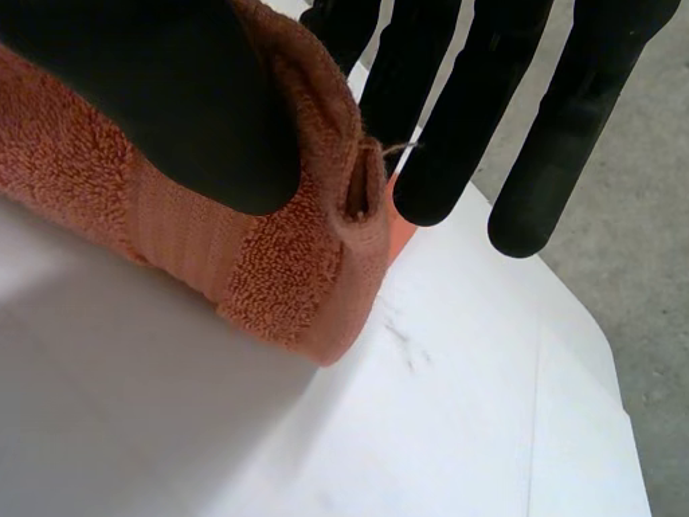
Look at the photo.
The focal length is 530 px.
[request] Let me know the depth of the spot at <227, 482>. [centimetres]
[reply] The camera is 17.2 centimetres from the spot at <227, 482>.
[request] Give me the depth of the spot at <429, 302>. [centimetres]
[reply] Estimated at 34.3 centimetres.
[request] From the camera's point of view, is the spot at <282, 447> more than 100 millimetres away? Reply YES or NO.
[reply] YES
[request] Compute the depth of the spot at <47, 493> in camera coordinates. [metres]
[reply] About 0.136 metres from the camera.
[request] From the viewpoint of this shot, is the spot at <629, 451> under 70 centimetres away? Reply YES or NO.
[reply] YES
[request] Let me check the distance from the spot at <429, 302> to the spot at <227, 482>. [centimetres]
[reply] It's about 19.9 centimetres.
